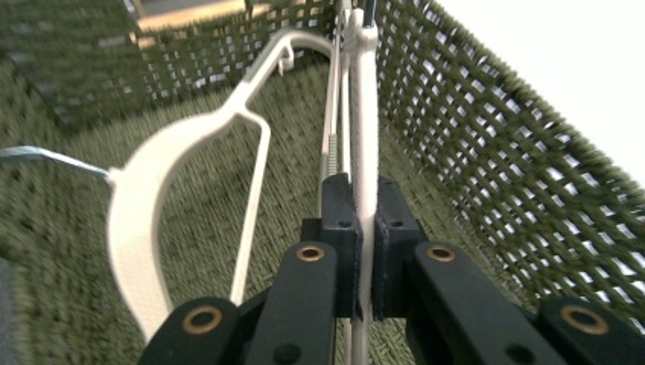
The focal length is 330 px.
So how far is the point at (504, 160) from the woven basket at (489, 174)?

They're about 1.7 cm apart.

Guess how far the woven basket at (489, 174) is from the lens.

That's 21.1 cm.

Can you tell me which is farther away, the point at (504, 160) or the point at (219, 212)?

My answer is the point at (219, 212).

